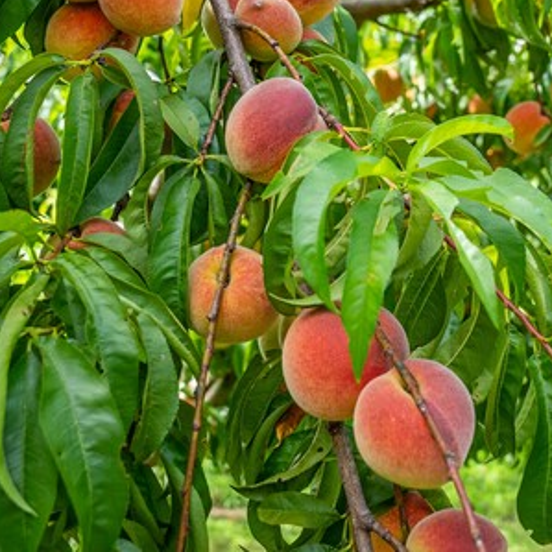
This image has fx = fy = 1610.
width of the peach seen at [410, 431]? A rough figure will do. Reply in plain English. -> The breadth of the peach seen at [410, 431] is about 6 centimetres.
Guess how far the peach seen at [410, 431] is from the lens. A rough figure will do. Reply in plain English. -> From the lens, the peach seen at [410, 431] is about 83 centimetres away.
